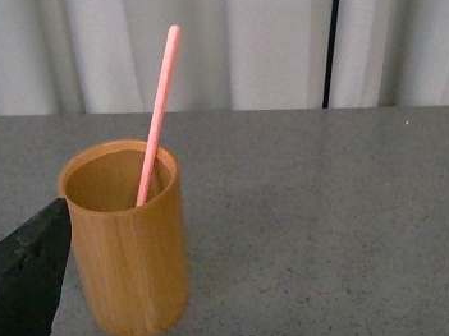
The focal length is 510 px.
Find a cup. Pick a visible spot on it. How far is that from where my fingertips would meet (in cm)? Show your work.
Where the fingertips would meet: at (269, 213), depth ≈ 10.0 cm
Cup: at (128, 245), depth ≈ 32.2 cm
Forward = object depth - fingertip depth = 32.2 - 10.0 = 22.2 cm
Right of the fingertips ≈ -7.2 cm
Down from the fingertips ≈ 7.0 cm
Straight-line distance = sqrt(forward^2 + right^2 + down^2) = sqrt(22.2^2 + (-7.2)^2 + 7.0^2) = 24.4 cm
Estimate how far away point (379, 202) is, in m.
0.506
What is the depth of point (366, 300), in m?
0.404
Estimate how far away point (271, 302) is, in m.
0.404
